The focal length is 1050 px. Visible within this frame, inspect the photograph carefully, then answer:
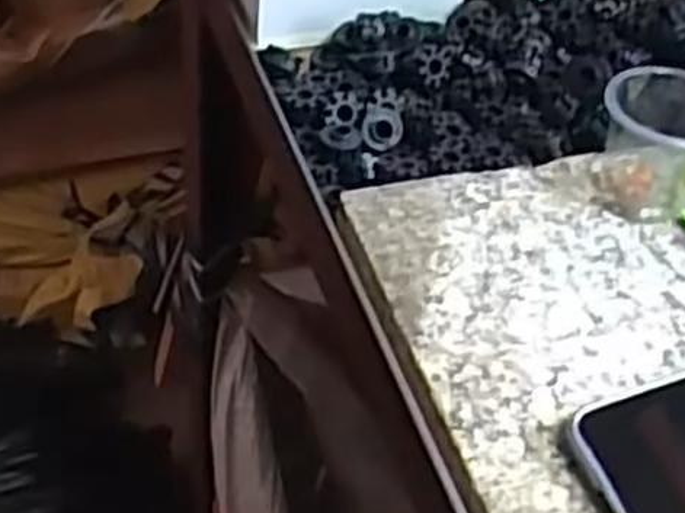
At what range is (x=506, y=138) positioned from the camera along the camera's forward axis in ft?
1.56

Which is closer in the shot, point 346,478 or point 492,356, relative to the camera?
point 492,356

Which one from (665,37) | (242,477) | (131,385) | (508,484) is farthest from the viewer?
(131,385)

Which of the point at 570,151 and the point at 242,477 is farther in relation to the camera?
the point at 242,477

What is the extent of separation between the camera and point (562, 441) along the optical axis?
348mm

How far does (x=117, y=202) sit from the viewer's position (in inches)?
50.01

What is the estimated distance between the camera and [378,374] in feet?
2.78

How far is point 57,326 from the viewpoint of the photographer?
1.30m

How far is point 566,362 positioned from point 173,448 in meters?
0.85

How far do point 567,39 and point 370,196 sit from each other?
14.6cm

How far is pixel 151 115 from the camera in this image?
1.21 meters

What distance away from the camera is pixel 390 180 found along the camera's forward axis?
0.45m

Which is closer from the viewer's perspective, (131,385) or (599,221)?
(599,221)

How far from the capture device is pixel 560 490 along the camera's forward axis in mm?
336

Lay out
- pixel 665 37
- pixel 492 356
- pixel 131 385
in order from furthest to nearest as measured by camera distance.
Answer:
pixel 131 385, pixel 665 37, pixel 492 356

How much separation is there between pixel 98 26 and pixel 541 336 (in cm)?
79.1

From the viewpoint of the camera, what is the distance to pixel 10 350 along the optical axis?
126.2 centimetres

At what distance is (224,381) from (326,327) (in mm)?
93

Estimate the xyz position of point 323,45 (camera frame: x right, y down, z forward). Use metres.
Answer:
(-0.010, -0.108, 0.540)

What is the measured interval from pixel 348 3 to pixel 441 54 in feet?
0.22

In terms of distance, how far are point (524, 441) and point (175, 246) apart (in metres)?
0.53

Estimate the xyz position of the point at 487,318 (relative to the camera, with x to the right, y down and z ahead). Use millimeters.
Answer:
(53, 23, 385)

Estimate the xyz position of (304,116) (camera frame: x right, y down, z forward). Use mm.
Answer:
(-17, -63, 475)
